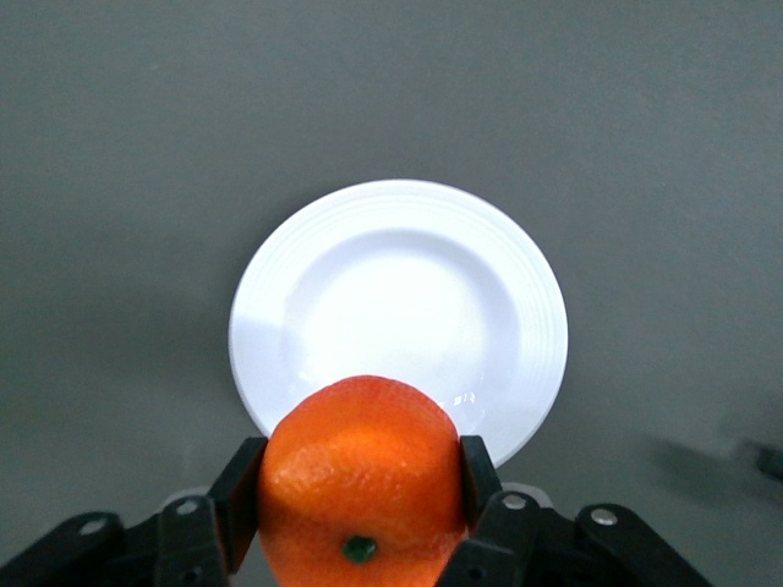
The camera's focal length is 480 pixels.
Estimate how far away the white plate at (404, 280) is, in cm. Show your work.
Actual size ≈ 21.5 cm
Opposite edges: (236, 293), (567, 337)
Size in pixels = √((567 - 236)² + (337 - 293)²) = 334 px
Distance = focal length × actual size / size in pixels = 480 × 21.5 / 334 = 30.9 cm
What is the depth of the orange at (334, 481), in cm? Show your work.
Actual size ≈ 5.8 cm
Opposite edges: (259, 481), (459, 481)
Size in pixels = 459 - 259 = 200 px
Distance = focal length × actual size / size in pixels = 480 × 5.8 / 200 = 13.9 cm
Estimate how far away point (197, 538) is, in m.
0.099
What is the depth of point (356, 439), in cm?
13.4
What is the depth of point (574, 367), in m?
0.341
